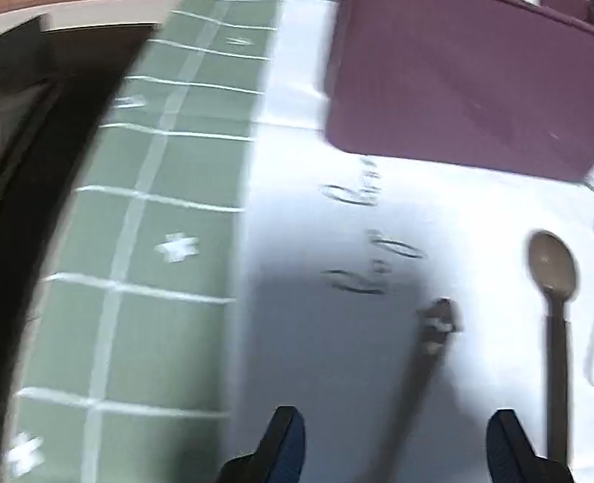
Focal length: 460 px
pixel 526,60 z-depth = 19 cm.
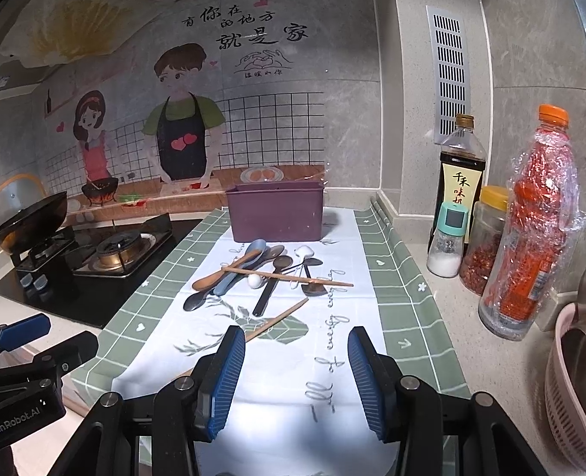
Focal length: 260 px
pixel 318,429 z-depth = 17 cm.
